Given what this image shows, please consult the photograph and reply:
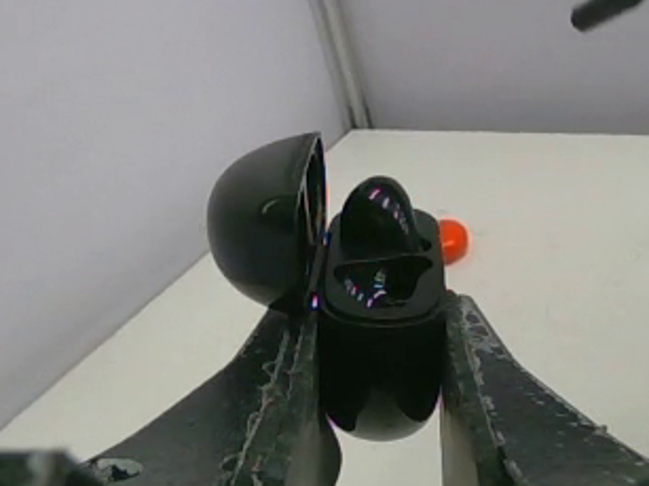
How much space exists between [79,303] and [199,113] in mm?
218

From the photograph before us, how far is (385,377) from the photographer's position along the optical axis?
4.96 inches

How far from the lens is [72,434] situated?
62.3 cm

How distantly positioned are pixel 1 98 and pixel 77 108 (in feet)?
0.228

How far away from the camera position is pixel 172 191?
79.8 centimetres

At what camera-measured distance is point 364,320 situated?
123 millimetres

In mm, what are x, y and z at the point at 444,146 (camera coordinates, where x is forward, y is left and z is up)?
(877, -129, 103)

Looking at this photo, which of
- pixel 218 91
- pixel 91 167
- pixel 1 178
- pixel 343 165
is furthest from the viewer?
pixel 343 165

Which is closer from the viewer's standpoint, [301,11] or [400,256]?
[400,256]

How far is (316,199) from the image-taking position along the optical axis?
13.8 centimetres

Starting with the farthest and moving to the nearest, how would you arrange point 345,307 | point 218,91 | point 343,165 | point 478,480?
1. point 343,165
2. point 218,91
3. point 345,307
4. point 478,480

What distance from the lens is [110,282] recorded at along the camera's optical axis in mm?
751

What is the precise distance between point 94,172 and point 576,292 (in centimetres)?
41.4

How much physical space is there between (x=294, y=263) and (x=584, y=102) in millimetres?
781

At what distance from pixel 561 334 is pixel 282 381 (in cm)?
49.7

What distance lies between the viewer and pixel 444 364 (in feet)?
0.392

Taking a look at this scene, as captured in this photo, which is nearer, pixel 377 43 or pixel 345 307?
pixel 345 307

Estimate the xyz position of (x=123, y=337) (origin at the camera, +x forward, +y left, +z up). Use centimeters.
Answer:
(71.9, 16.9, -7.9)

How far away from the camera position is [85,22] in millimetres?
704

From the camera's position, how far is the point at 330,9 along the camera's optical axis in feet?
3.109

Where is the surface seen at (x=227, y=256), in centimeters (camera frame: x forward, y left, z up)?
(12.9, 1.5, -0.2)

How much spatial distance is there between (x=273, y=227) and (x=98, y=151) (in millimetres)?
636
